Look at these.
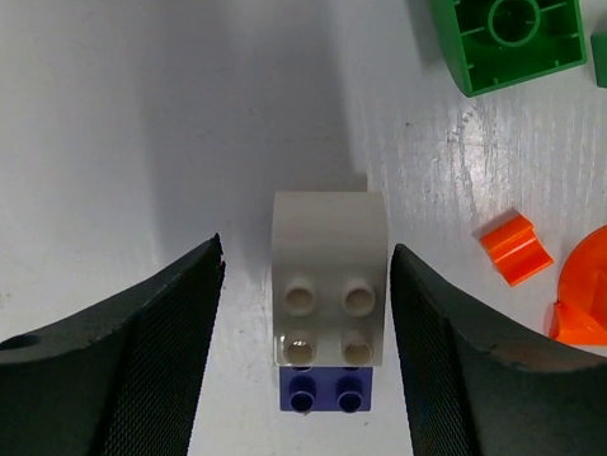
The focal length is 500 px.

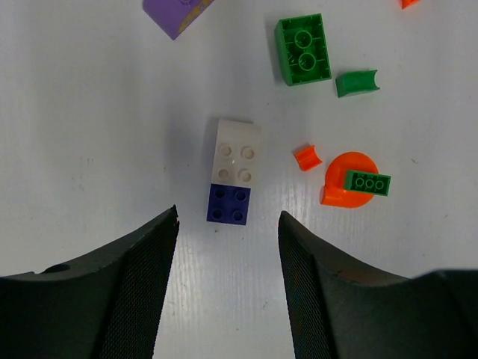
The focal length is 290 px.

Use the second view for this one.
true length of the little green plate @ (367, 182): 1.4 inches.
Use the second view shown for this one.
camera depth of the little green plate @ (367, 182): 8.8 inches.
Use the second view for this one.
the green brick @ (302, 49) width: 1.4 inches.
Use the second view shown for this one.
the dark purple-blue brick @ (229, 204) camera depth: 9.0 inches.
